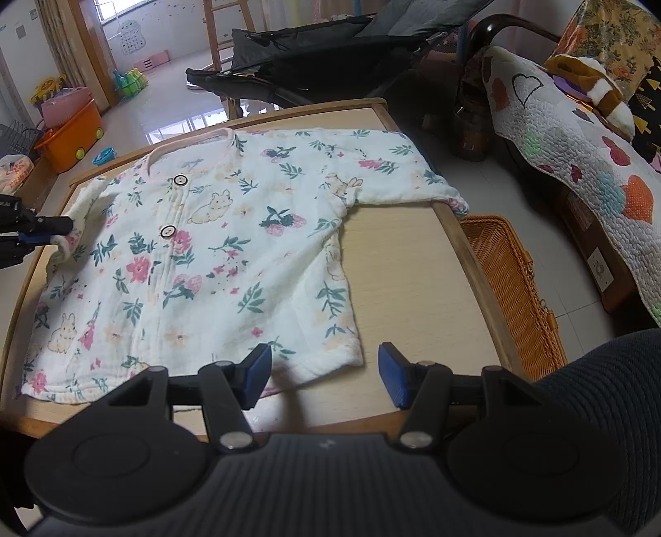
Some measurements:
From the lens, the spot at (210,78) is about 20.8 inches away.
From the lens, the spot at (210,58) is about 90.9 inches away.
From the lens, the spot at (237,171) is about 11.5 inches away.
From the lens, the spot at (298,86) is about 23.2 inches away.
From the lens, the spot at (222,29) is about 101.4 inches away.
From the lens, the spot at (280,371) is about 6.8 inches away.
